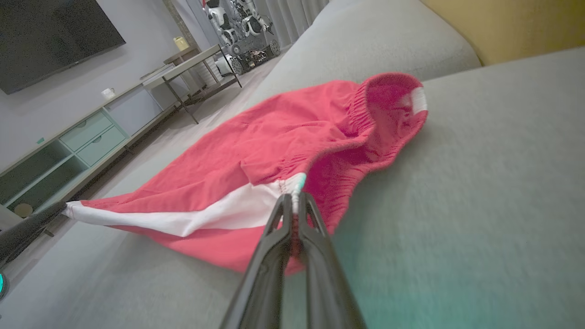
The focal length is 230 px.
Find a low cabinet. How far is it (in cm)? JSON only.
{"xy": [82, 137], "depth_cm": 172.8}
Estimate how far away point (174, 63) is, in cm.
262.3
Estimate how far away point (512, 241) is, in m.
0.108
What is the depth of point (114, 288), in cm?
21.4
